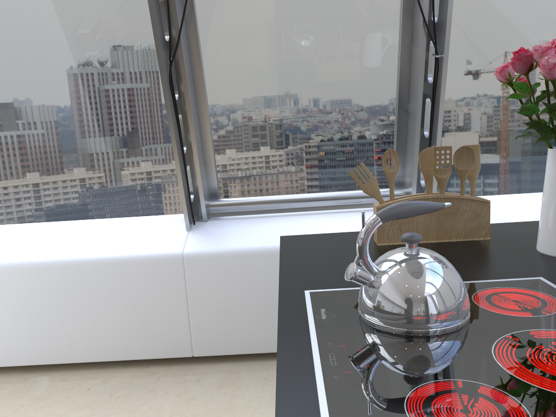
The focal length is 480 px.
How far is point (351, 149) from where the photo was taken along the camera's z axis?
2.80 metres

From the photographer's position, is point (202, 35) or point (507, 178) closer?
point (202, 35)

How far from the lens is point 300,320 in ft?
3.22

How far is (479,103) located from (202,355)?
81.2 inches

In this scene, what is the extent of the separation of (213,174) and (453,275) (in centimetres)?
207

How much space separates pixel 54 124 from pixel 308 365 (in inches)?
96.5

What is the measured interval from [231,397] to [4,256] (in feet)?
4.69

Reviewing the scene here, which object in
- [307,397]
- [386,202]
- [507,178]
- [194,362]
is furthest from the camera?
[507,178]

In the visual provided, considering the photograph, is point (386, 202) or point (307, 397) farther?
point (386, 202)

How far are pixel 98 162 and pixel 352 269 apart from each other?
228 centimetres

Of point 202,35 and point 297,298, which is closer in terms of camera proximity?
point 297,298

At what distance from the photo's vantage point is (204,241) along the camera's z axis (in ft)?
8.46

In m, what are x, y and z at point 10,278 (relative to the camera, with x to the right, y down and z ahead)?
(-1.41, 0.37, 2.53)

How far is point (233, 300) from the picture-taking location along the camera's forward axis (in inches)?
99.7

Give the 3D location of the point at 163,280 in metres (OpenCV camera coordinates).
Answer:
(-0.60, 0.38, 2.52)

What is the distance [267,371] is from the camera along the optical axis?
8.18 ft

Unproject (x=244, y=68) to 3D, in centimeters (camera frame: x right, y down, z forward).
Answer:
(-18, -75, 260)

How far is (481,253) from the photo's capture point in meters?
1.37

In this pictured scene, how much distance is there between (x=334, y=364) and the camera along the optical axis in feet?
2.59

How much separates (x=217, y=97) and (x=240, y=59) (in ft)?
0.80

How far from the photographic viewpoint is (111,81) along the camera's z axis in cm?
263

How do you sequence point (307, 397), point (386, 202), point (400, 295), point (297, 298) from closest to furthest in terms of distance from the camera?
point (307, 397) < point (400, 295) < point (297, 298) < point (386, 202)

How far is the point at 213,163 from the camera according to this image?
2.81m
